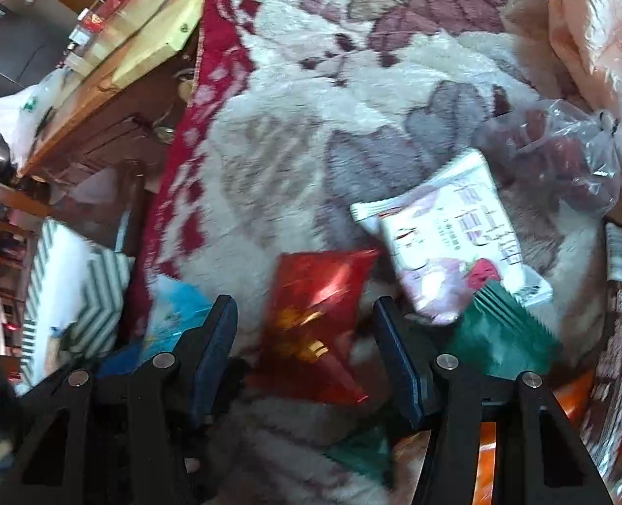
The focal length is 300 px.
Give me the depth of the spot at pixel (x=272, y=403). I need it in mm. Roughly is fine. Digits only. 139
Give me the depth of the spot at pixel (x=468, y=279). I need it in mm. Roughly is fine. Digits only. 102
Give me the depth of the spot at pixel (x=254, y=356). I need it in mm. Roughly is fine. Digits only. 150
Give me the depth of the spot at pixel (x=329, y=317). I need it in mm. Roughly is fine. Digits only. 118
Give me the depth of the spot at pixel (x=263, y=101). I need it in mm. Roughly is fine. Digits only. 194
